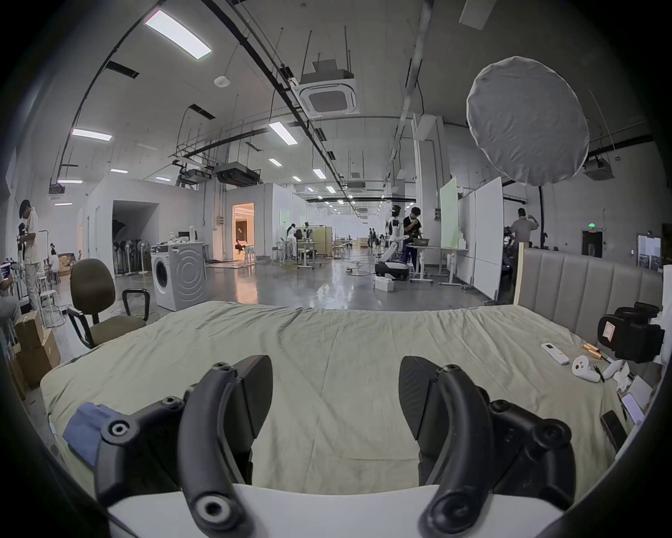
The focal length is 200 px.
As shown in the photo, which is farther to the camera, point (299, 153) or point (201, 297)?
point (299, 153)

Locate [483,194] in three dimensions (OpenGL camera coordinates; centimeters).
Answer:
(233.7, 119.8, -246.7)

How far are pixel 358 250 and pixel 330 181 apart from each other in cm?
298.5

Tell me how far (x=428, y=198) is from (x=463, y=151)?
262.5 centimetres

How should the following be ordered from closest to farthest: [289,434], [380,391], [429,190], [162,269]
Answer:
[289,434]
[380,391]
[162,269]
[429,190]

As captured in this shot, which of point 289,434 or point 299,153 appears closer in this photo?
point 289,434

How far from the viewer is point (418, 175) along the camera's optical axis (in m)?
5.439

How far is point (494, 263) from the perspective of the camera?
2248 millimetres

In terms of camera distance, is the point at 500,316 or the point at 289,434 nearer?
the point at 289,434

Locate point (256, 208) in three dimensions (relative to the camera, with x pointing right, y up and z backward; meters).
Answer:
(-2.950, 2.275, -6.769)

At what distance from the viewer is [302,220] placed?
7.515 meters

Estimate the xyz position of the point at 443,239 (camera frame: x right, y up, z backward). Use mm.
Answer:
(2369, 674, -3982)

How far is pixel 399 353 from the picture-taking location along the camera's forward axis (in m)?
0.581

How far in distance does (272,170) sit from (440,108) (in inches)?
254.12

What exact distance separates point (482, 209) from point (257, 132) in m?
5.173

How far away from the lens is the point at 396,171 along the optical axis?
22.093ft

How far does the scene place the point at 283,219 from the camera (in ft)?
23.905

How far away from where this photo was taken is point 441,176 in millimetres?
5097

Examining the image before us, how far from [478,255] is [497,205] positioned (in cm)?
97.4

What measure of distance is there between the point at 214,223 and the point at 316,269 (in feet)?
14.493

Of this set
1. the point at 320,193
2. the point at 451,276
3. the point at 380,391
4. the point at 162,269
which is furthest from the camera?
the point at 320,193

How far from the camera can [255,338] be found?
2.175ft

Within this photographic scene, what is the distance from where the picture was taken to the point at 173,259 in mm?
1809
